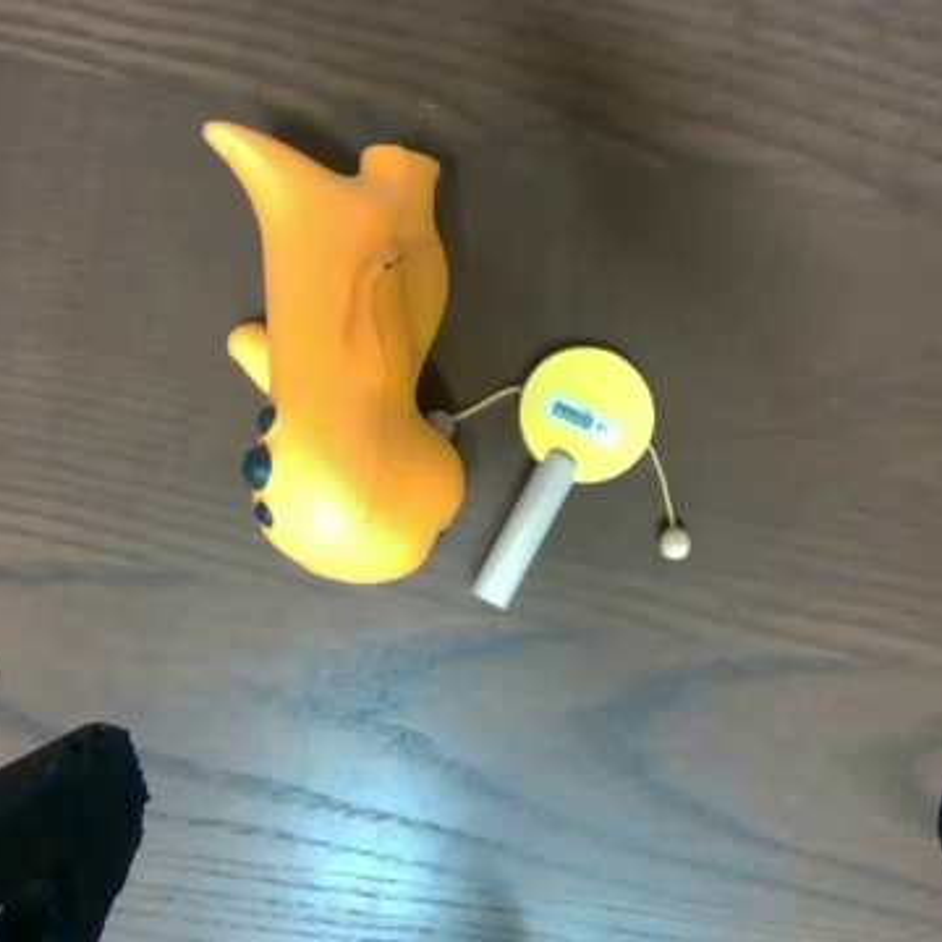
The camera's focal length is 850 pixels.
the orange toy animal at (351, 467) L/R of the fingertips: left
forward end effector travel left to the orange toy animal: 15.6 cm
